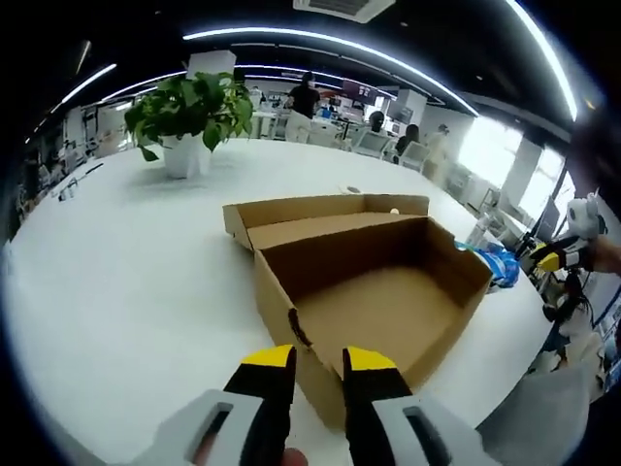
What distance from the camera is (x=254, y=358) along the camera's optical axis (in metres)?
0.088

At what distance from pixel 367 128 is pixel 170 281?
249.3 cm

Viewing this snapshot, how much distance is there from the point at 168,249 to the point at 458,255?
0.449 meters

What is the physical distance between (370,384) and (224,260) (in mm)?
252

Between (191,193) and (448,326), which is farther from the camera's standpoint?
(191,193)

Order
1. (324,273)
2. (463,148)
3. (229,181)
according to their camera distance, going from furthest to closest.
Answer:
(463,148)
(229,181)
(324,273)

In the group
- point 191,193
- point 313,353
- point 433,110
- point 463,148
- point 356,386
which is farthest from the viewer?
point 433,110

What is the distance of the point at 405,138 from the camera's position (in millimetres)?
2477

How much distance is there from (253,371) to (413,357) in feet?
0.584

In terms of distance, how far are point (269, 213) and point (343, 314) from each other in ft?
0.558

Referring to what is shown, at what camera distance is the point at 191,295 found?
0.209 m

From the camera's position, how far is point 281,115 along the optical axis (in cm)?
231.9

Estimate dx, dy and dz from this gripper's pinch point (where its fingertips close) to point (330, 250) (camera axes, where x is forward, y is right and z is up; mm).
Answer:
(108, 15, 52)

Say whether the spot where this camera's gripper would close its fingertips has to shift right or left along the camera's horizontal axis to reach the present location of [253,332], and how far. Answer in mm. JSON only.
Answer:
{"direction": "left", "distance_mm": 67}

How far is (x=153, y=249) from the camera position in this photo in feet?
0.798

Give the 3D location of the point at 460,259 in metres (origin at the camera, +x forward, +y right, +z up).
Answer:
(0.265, 0.220, -0.012)

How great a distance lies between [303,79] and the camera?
6.297ft

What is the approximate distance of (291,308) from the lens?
0.122 metres

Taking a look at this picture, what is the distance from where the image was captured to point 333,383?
9.9 centimetres

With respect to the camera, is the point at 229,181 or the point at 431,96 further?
the point at 431,96

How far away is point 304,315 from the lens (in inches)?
8.37

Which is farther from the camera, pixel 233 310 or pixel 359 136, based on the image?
pixel 359 136

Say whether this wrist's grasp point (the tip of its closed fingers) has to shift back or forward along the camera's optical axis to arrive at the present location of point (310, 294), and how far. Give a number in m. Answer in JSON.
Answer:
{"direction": "forward", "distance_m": 0.113}

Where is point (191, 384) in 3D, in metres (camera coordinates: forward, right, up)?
(0.134, -0.120, -0.125)

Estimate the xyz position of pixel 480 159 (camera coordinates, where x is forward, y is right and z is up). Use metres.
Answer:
(3.131, 3.575, 2.047)

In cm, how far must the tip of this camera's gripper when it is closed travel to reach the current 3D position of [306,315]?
9.2

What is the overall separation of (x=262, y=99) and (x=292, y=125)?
3081 mm
